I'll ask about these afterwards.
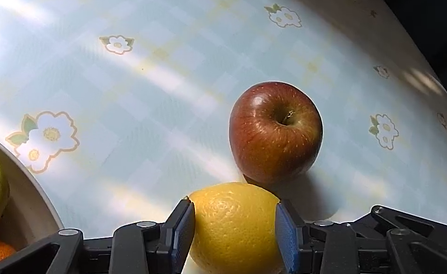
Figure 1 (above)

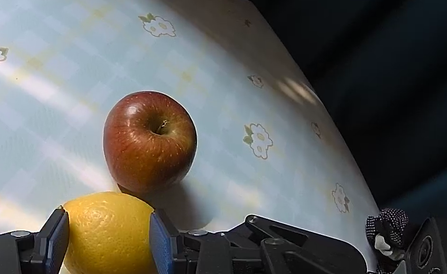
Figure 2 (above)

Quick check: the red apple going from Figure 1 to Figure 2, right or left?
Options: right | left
left
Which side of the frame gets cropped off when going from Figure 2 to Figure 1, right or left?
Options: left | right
right
